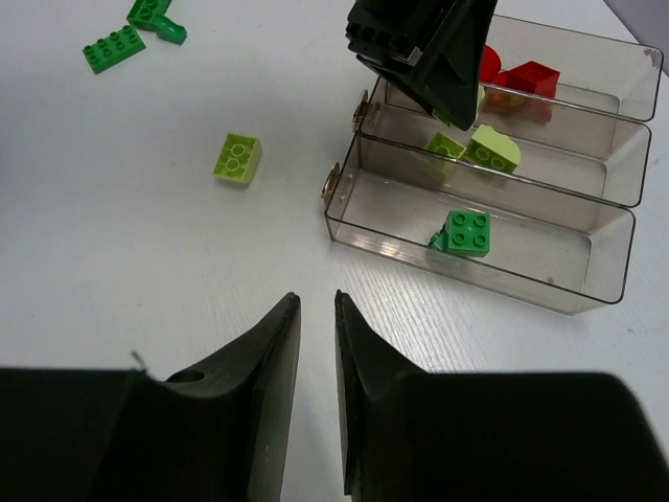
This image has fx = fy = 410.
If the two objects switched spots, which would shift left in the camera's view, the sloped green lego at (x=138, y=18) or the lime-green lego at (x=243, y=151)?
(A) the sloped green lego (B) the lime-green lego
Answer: (B)
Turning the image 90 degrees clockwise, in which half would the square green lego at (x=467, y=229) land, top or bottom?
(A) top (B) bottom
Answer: (B)
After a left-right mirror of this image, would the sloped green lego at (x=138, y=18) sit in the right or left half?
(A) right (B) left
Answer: (A)
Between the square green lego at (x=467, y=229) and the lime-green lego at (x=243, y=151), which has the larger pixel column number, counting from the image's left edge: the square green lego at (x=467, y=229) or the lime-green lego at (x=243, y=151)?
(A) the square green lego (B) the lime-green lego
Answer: (A)
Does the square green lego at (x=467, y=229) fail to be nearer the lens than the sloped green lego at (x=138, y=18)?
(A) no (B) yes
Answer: (A)
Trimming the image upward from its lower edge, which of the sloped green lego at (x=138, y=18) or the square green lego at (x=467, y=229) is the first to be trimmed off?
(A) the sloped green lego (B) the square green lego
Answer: (B)
